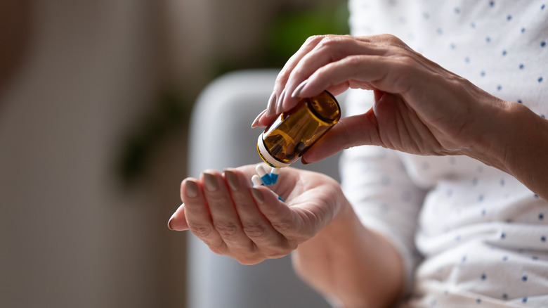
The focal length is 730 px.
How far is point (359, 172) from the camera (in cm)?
72.7
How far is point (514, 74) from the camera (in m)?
0.573
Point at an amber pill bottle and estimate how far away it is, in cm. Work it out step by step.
Location: (298, 129)
Endpoints: (262, 158), (336, 99)
Apparent size = √((336 - 262)² + (158 - 99)²) = 95 px
Physical size ≈ 6.4 cm
Depth = focal length · physical size / apparent size = 730 · 6.4 / 95 = 49.2 cm
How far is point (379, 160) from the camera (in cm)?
71.9
